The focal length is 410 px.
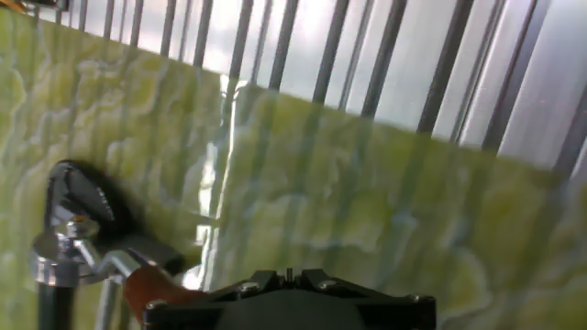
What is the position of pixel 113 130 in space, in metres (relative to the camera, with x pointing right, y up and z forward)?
(-0.187, 0.031, 0.425)

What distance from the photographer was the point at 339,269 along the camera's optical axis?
12.18 inches

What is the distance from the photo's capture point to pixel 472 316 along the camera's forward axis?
263 mm

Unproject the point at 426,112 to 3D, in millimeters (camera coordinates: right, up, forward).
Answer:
(82, 31, 261)

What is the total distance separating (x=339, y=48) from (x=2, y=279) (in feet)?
2.045

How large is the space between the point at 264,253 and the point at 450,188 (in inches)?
6.36

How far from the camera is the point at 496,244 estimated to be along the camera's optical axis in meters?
0.250

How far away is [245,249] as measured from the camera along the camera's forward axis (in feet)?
1.168

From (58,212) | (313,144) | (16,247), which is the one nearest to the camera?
(313,144)

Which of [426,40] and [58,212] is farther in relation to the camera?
[58,212]

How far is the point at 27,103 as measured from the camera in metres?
0.501

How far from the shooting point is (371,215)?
0.290 metres

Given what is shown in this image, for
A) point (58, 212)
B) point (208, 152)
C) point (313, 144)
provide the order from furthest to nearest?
point (58, 212) → point (208, 152) → point (313, 144)

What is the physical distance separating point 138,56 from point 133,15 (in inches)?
1.48

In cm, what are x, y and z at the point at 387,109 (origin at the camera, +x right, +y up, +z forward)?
(6.0, 3.4, 27.3)

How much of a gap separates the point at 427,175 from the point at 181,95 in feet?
0.733

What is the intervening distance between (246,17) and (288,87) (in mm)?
66

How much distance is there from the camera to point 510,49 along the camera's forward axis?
9.19 inches

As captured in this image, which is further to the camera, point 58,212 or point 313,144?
point 58,212

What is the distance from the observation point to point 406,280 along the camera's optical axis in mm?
283

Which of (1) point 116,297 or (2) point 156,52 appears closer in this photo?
(2) point 156,52

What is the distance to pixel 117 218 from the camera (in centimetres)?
40.6
